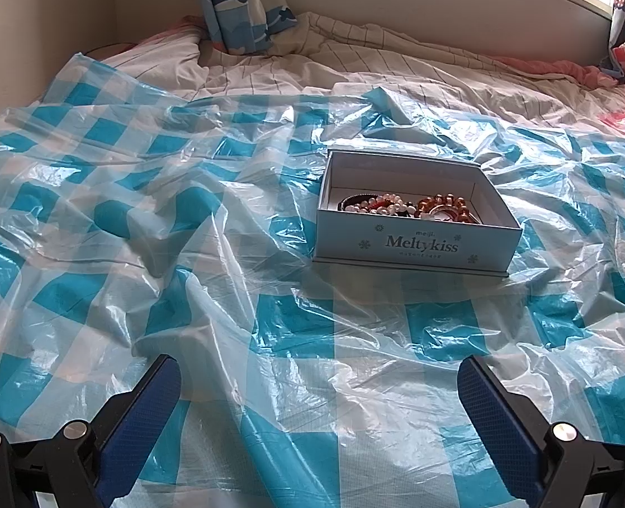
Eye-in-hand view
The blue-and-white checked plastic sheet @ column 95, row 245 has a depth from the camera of 29 cm.
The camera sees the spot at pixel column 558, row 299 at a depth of 25 cm.
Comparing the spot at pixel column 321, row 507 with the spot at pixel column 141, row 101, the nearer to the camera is the spot at pixel column 321, row 507.
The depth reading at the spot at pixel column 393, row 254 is 28 cm.
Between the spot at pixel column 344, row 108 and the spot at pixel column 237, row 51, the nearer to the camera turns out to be the spot at pixel column 344, row 108.
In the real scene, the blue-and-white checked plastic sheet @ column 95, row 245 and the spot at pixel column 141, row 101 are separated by 38 cm, point to point.
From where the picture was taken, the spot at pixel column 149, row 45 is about 67 cm away.
